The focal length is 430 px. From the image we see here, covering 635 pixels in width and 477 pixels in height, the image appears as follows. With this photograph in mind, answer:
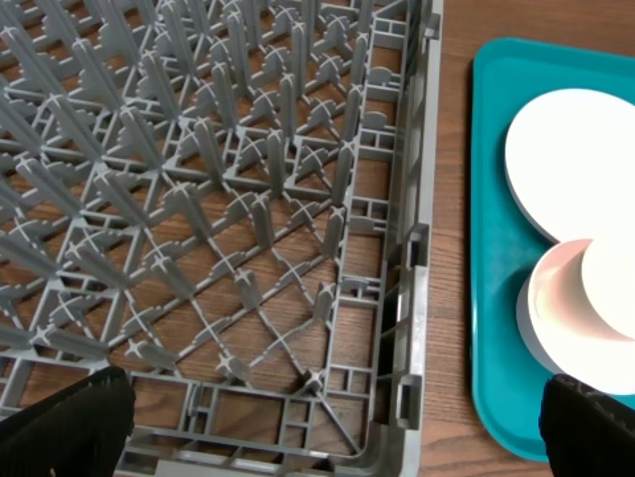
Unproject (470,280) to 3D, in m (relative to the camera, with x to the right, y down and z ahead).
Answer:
(0.134, 0.036, 0.369)

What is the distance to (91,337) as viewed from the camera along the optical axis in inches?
12.84

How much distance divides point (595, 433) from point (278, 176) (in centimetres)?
30.3

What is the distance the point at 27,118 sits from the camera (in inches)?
15.30

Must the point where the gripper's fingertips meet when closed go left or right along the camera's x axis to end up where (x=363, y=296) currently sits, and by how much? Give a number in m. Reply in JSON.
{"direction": "right", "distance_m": 0.034}

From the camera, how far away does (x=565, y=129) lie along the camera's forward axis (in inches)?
16.44

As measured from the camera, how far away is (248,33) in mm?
433

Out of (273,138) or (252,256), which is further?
(252,256)

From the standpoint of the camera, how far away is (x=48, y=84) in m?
0.378

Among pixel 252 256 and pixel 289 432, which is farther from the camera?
pixel 252 256

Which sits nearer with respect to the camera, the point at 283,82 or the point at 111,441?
the point at 111,441

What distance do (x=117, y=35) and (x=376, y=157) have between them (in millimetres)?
255

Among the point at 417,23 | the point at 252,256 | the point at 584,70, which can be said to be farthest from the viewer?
the point at 584,70

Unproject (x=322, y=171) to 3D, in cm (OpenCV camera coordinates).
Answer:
(0.5, -5.9, 38.3)

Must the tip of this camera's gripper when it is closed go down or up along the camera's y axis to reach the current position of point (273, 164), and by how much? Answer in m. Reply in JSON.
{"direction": "up", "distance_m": 0.091}

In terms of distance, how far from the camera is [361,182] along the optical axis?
0.394 meters

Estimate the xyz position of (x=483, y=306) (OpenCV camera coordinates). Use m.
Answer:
(0.141, 0.058, 0.358)

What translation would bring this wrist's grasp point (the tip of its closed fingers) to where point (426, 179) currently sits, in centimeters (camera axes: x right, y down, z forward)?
(7.0, -7.4, 19.2)

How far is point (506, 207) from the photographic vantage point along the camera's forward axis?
39.4 cm

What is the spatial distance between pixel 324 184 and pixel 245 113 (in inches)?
4.24

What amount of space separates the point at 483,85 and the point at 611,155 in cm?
14.6

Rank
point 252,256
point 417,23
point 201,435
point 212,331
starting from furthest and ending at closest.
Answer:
point 417,23 → point 252,256 → point 212,331 → point 201,435

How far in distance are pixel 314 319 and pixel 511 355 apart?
16.6cm

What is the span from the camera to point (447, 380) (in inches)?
13.29

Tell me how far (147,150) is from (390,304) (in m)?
0.228

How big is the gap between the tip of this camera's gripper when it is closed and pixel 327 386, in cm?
23.8

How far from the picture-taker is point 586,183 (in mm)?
398
